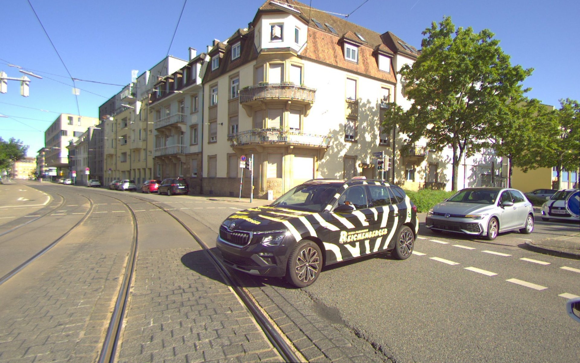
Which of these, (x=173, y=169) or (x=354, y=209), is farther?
(x=173, y=169)

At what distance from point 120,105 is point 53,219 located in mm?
55694

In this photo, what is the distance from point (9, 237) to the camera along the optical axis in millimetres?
6816

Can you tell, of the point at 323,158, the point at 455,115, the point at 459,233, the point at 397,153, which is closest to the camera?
the point at 459,233

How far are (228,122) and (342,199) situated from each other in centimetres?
2425

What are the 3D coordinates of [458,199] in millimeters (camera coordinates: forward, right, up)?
(8900, 4979, -465)

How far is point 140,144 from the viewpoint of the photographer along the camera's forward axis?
44.5 m

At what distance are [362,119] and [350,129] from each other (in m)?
1.57

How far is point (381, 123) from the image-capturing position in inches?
956

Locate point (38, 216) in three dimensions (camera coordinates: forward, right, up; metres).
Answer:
(10.40, -8.88, -1.10)

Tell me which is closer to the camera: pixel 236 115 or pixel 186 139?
pixel 236 115

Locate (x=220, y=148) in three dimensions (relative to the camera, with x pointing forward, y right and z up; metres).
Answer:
(28.10, -6.80, 3.23)

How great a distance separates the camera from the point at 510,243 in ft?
24.1

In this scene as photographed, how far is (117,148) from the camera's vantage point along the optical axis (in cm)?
5374

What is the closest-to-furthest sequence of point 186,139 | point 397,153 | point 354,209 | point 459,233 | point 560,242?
point 354,209 → point 560,242 → point 459,233 → point 397,153 → point 186,139

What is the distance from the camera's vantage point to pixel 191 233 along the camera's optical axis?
7979 mm

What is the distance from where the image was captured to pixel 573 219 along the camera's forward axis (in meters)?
13.4

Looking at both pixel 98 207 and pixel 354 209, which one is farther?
pixel 98 207

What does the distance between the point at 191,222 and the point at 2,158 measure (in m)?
85.1

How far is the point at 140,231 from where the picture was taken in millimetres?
7977

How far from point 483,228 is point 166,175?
3595 cm

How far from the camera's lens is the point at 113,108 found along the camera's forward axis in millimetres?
60578

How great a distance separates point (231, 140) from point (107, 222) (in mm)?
16591
